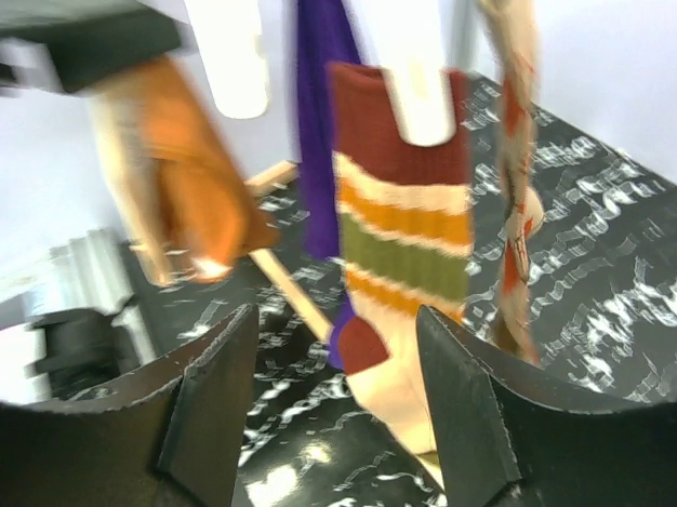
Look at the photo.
**Question:** Point to a white clip.
**Answer:** (417,97)

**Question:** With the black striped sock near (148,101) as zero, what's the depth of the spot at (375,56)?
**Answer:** This photo doesn't show any black striped sock.

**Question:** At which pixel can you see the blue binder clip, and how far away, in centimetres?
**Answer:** I can't find the blue binder clip in this picture.

**Question:** Where in the image do you see the striped sock, and how far from the camera (in centimetres)?
**Answer:** (409,222), 19.7 cm

